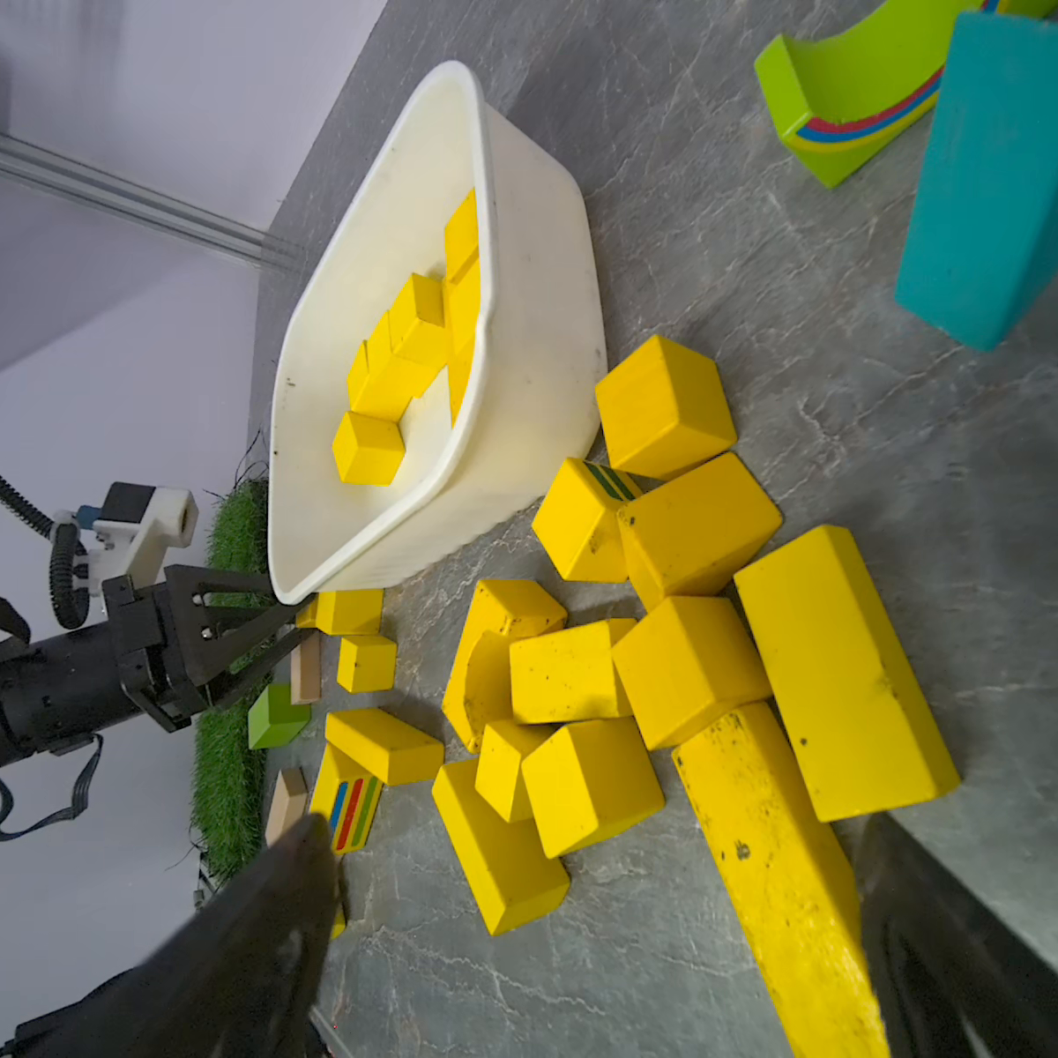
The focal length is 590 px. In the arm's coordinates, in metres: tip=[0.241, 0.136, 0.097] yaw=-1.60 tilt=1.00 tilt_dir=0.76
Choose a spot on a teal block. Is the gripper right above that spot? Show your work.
Teal block: pixel (1034, 152)
Where the gripper would land: (818, 779)
Offset right in the picture ≈ 0.058 m
Offset up in the picture ≈ 0.115 m
Picture right, in the arm's axes = (cos(yaw), sin(yaw)) = (cos(-1.60), sin(-1.60)) = (-0.029, -1.000)
Picture up, in the arm's axes = (-sin(yaw), cos(yaw)) = (1.000, -0.029)
Move = offset right × picture right + offset up × picture up = 0.058 × (-0.029, -1.000) + 0.115 × (1.000, -0.029) = (0.113, -0.061) m
New position = tip + move = (0.241, 0.136) + (0.113, -0.061) = (0.354, 0.075) m
Length of the move = √(0.113² + (-0.061)²) = 0.128 m
Lined up (within 0.02 m)? 0.128 ≥ 0.02, so no
